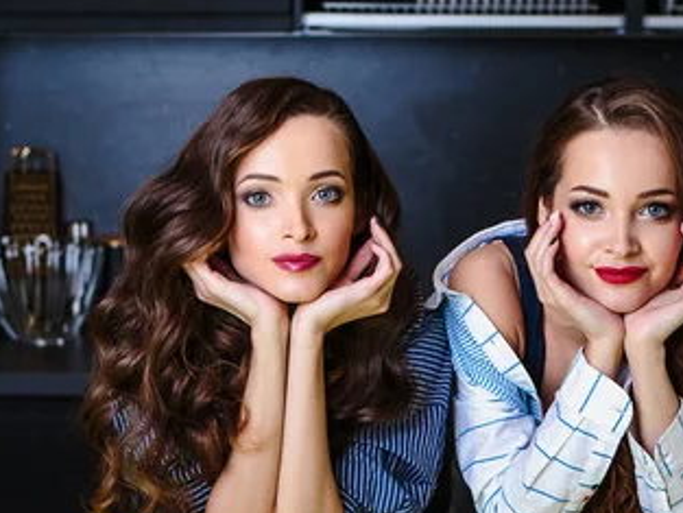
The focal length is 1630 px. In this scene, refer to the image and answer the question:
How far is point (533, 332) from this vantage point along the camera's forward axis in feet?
5.50

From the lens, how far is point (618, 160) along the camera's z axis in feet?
4.97

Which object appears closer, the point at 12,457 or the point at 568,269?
the point at 568,269

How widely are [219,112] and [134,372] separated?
258mm

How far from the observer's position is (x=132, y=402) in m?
1.56

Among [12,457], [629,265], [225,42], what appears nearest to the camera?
[629,265]

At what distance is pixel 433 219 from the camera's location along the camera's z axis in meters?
3.22

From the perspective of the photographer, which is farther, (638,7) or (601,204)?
(638,7)

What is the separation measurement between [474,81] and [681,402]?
173 centimetres

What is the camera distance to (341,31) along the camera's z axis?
2856 mm

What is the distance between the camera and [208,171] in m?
1.54

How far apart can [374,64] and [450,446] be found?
4.17ft

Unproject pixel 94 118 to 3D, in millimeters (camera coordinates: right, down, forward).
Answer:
(-485, -271, 3260)

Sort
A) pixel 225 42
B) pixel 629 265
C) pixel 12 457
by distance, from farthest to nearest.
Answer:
pixel 225 42 → pixel 12 457 → pixel 629 265

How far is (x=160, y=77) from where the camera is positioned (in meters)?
3.24

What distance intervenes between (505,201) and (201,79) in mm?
643

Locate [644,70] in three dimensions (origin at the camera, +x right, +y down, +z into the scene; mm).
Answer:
(591, -362, 3158)

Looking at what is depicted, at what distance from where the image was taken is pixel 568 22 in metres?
2.82

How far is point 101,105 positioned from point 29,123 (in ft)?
0.48

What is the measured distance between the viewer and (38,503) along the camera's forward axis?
2729 mm

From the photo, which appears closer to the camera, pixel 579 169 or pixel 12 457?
pixel 579 169

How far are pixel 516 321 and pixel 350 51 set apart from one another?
64.6 inches

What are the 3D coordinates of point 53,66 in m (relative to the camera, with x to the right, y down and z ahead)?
(-0.57, -0.37, 3.26)
